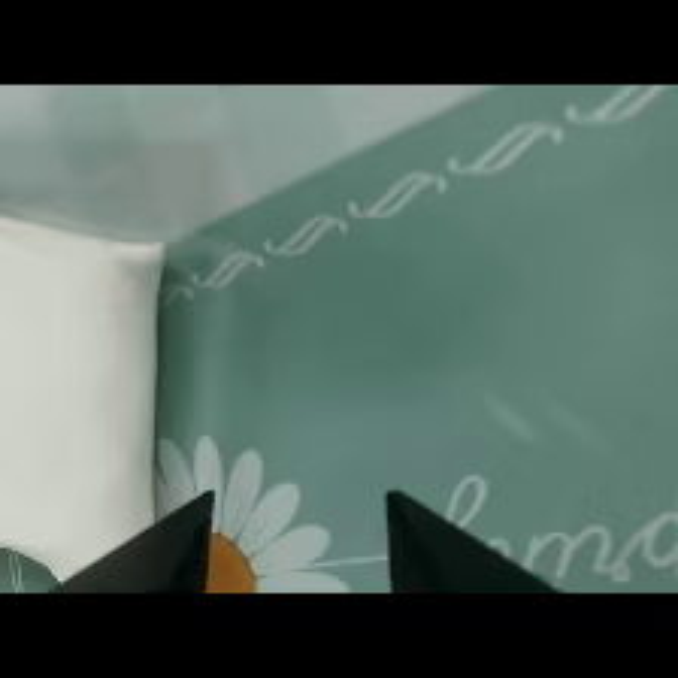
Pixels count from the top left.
The range from the camera to the surface at x=576, y=376 is 21 centimetres.
Of the surface at x=343, y=370 and the surface at x=122, y=506, the shallower in depth is the surface at x=343, y=370.
From where the picture was taken, the surface at x=622, y=158 is about 19 centimetres away.
In camera coordinates, the surface at x=207, y=413 has a depth of 28 centimetres.
The distance between the lens and the surface at x=585, y=164 is 19 centimetres.
In camera coordinates, the surface at x=119, y=555 has a depth of 15 centimetres.
